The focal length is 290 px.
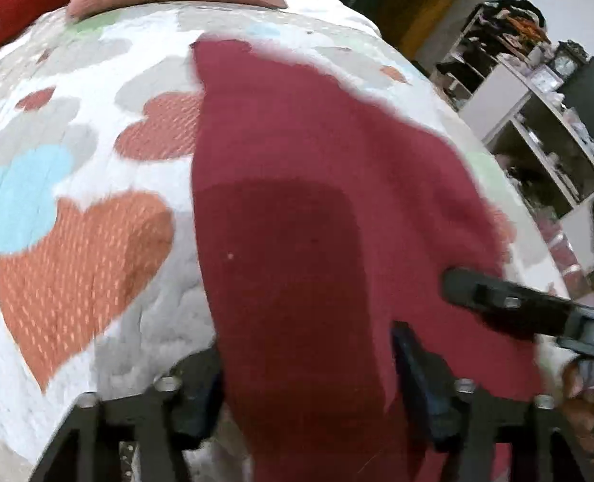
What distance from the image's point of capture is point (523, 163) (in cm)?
120.3

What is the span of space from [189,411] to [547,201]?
65.06 inches

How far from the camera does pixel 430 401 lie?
6.9 centimetres

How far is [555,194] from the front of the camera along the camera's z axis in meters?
1.043

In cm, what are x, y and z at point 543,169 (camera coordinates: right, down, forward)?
(126.6, -40.2, 110.1)

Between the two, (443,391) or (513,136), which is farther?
(513,136)

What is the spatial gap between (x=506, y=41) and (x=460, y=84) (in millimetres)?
551

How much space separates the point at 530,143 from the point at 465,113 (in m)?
0.480

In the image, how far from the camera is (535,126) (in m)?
1.044

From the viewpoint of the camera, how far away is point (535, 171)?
44.82 inches

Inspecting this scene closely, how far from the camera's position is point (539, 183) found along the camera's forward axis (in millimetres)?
1112

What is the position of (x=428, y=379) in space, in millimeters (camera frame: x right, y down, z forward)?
(41, 43, 79)

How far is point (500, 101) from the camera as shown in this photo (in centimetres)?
118.7

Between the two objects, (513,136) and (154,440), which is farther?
(513,136)

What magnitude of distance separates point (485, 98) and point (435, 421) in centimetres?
180.6

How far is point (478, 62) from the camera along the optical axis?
1.417m

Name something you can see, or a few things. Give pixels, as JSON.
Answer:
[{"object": "maroon garment", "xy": [318, 175]}]
